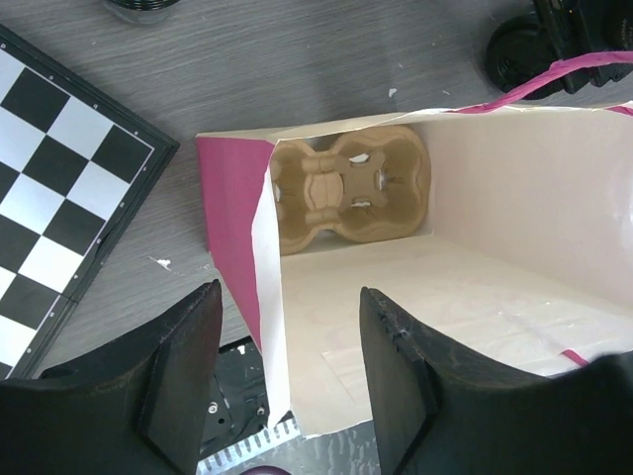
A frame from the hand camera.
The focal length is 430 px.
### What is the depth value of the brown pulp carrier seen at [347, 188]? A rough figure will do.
About 41 centimetres from the camera.

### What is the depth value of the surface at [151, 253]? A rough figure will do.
About 38 centimetres from the camera.

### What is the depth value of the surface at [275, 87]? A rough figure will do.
About 40 centimetres from the camera.

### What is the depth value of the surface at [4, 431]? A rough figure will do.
About 4 centimetres from the camera.

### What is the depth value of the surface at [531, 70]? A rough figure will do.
About 42 centimetres from the camera.

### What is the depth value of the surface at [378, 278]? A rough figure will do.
About 33 centimetres from the camera.

